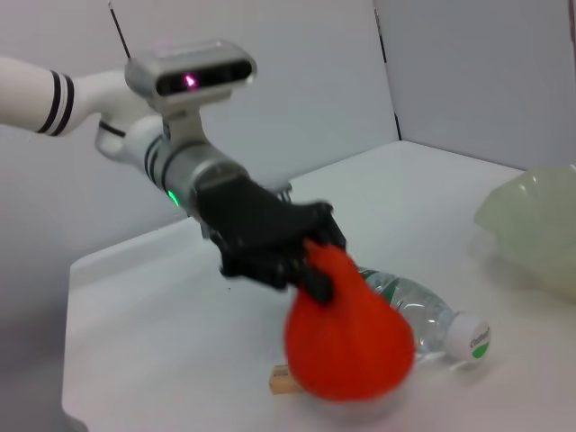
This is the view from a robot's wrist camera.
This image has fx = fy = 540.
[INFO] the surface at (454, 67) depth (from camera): 77.2 cm
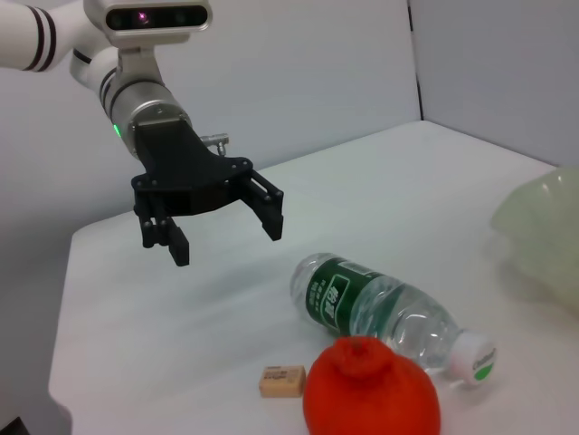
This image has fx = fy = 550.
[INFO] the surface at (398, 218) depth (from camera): 64.1 cm
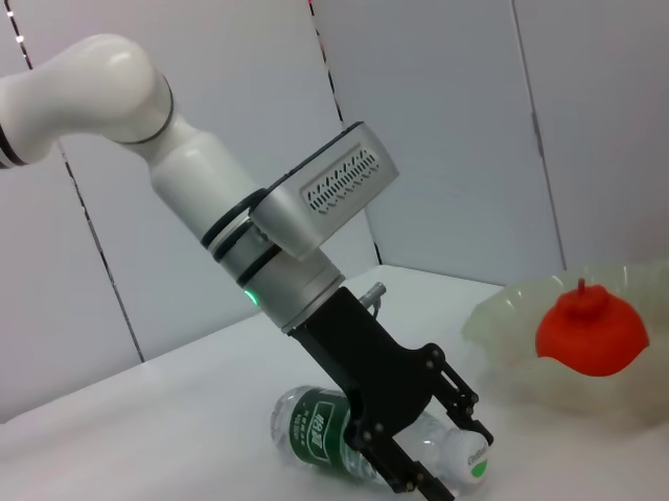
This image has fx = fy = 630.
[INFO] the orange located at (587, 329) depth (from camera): 51.4 cm
